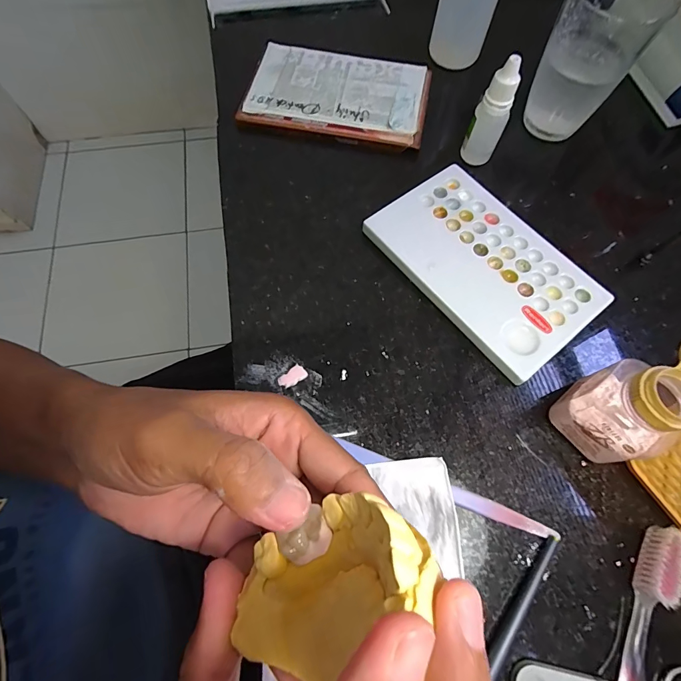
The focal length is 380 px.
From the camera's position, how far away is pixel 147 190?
1474 mm

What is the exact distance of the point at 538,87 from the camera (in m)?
0.303

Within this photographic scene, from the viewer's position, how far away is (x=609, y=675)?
186 mm

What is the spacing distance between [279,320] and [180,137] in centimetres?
142.4

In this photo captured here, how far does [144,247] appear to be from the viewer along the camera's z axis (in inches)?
50.01

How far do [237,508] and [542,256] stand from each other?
25.6 centimetres

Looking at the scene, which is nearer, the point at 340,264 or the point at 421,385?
the point at 421,385

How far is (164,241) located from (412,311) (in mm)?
1218

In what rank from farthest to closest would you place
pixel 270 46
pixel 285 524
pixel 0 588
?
pixel 270 46 → pixel 0 588 → pixel 285 524

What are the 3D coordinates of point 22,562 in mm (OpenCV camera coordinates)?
(-215, 151, 256)

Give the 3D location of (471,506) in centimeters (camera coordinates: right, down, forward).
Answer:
(7.4, 9.3, 21.3)

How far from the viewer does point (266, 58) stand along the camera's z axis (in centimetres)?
32.9

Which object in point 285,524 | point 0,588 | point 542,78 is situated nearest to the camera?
point 285,524

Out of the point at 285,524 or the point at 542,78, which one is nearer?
the point at 285,524

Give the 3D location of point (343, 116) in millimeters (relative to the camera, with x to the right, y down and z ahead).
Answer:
(2, -183, 310)

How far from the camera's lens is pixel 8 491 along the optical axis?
24.0 centimetres

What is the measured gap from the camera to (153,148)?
53.94 inches

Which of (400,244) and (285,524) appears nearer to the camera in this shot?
(285,524)

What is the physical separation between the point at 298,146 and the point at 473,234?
161mm

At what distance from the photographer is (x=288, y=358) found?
24.6cm

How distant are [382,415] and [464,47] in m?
0.335

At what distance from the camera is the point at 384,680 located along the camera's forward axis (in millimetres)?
67

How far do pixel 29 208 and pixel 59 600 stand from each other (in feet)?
4.519
